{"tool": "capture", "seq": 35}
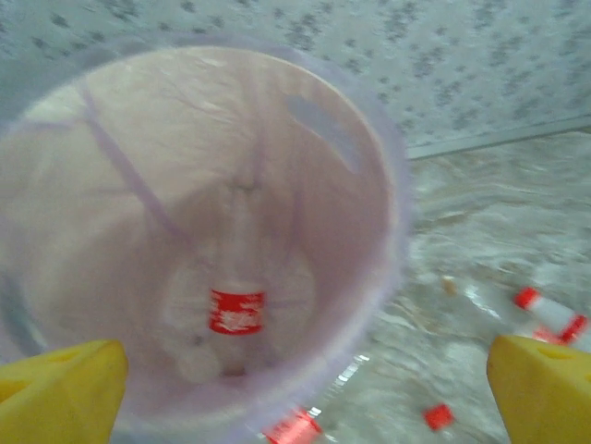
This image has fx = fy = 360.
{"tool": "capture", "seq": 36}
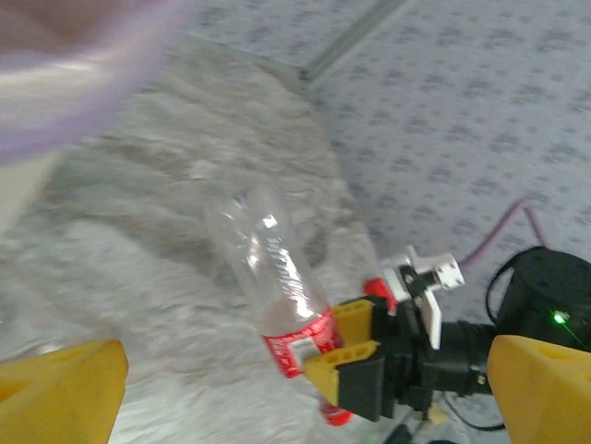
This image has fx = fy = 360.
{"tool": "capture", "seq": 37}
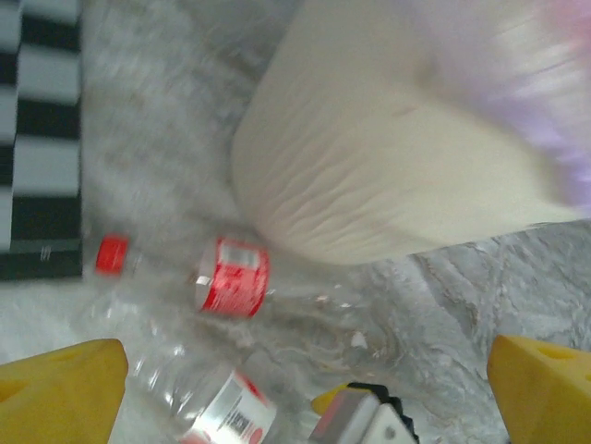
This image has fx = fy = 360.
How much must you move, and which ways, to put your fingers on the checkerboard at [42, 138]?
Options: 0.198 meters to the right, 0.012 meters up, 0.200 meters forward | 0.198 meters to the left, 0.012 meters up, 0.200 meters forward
0.198 meters to the left, 0.012 meters up, 0.200 meters forward
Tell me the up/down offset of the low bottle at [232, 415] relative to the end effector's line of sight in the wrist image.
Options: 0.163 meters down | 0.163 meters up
0.163 meters down
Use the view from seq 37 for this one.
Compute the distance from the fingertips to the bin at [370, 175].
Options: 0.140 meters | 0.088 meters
0.140 meters
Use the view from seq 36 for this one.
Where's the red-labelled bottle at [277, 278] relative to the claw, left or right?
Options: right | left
left
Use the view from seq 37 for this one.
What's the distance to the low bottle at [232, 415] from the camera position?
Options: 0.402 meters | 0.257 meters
0.257 meters
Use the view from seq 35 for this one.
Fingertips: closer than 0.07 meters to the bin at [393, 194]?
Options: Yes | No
No
